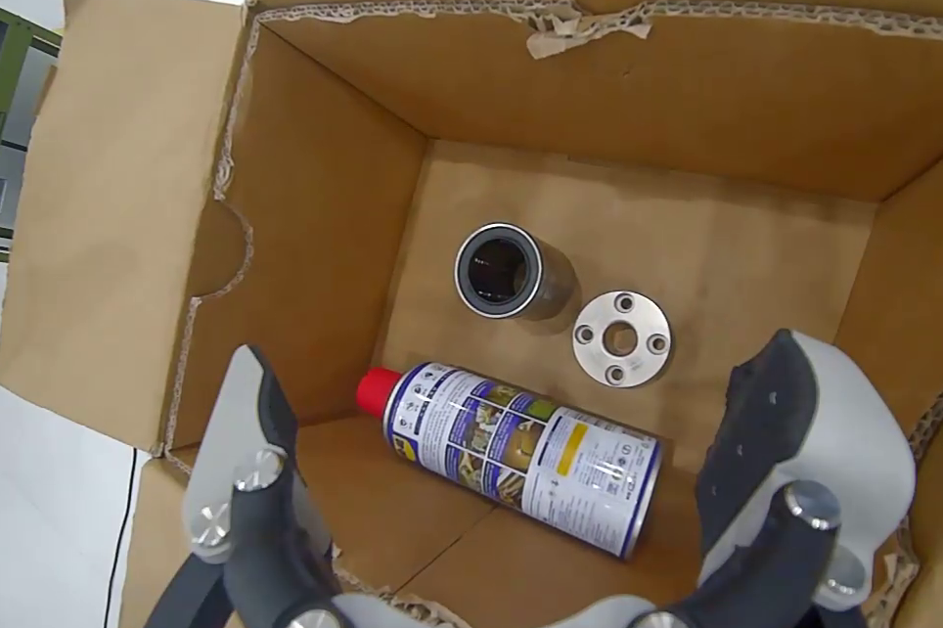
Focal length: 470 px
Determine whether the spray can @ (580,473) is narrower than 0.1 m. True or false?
true
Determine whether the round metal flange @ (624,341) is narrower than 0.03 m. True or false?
false
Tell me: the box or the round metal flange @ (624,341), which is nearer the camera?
box
